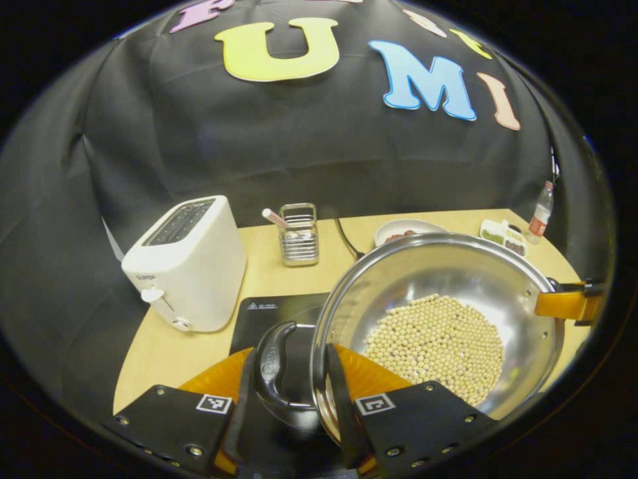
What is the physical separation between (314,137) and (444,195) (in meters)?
0.52

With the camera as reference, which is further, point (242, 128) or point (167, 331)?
point (242, 128)

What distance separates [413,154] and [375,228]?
297 millimetres

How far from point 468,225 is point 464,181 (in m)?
0.22

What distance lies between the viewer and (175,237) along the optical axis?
24.7 cm

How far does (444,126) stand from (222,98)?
0.67 meters

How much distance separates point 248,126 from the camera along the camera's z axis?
1.502 ft

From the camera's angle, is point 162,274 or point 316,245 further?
point 316,245

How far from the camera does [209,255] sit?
0.918ft

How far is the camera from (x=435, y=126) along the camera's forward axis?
50.9cm

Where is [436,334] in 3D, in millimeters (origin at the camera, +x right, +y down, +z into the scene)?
(143, 125, 201)

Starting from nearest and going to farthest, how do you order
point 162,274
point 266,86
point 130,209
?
1. point 162,274
2. point 266,86
3. point 130,209

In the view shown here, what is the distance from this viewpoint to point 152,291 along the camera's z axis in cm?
20.7

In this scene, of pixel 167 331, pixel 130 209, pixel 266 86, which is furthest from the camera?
pixel 130 209

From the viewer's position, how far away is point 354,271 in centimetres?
20.2

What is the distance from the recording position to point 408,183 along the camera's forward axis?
2.072ft

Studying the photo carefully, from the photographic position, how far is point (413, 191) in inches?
25.66

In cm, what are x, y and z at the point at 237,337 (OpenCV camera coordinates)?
(-10.5, 14.9, 24.0)

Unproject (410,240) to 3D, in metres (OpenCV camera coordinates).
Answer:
(0.107, 0.001, 0.233)

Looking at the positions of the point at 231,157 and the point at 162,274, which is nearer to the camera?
the point at 162,274

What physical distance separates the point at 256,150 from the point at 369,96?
1.175 ft

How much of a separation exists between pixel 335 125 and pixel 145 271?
1.835 feet

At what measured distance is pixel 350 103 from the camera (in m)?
0.46
